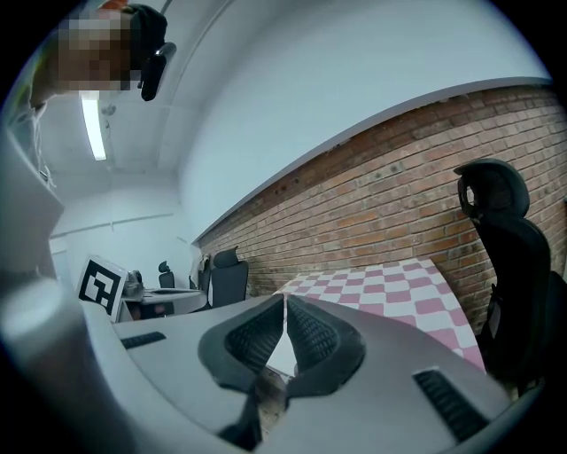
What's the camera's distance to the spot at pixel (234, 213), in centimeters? 136.0 cm
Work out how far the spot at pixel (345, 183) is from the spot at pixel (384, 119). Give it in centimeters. 37.5 cm
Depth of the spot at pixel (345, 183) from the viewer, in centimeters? 66.5 cm
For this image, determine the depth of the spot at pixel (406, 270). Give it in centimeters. 44.6 cm
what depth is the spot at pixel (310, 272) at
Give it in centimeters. 88.8 cm
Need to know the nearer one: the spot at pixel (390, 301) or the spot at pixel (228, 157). The spot at pixel (390, 301)
